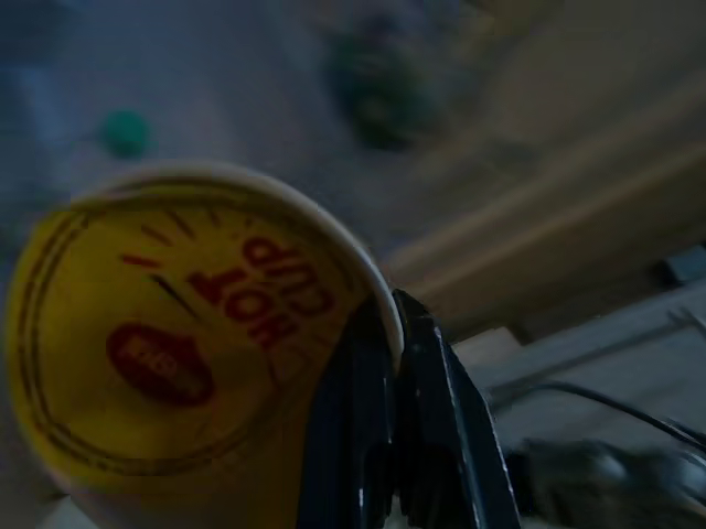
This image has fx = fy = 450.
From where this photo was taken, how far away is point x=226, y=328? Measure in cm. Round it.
12cm
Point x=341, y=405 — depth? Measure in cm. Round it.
7cm
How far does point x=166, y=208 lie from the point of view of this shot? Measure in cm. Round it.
10cm
